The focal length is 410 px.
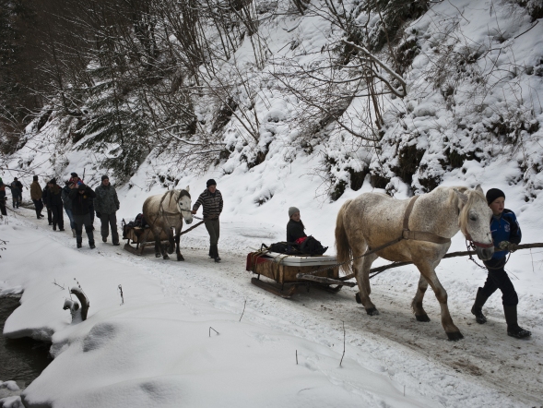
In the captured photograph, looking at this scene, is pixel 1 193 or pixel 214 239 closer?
pixel 214 239

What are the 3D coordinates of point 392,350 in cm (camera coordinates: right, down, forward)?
(133, 161, 453)

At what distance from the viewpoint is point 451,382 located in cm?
382

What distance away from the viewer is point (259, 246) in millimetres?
11123

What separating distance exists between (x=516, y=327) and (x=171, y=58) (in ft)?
75.3

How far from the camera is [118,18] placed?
24.4 m

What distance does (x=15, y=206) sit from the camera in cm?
2102

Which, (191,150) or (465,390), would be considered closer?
(465,390)

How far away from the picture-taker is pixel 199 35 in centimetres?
2266

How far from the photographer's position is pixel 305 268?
6.69 metres

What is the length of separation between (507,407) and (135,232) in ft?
30.7

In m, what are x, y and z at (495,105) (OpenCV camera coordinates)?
(5.00, -2.19, 9.21)

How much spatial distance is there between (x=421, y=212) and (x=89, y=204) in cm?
994

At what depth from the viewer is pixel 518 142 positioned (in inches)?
335

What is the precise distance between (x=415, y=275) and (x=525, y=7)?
24.1 feet

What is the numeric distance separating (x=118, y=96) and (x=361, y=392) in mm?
22617

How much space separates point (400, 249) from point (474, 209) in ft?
4.07

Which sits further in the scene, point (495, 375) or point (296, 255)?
point (296, 255)

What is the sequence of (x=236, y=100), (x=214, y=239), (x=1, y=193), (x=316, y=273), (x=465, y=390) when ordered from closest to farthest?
1. (x=465, y=390)
2. (x=316, y=273)
3. (x=214, y=239)
4. (x=1, y=193)
5. (x=236, y=100)

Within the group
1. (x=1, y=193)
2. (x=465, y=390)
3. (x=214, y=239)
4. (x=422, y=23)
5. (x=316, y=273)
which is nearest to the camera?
(x=465, y=390)

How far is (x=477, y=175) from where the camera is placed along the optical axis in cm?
880

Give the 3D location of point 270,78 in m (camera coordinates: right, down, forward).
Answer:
(-0.05, -5.87, 19.16)

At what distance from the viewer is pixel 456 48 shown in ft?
35.6
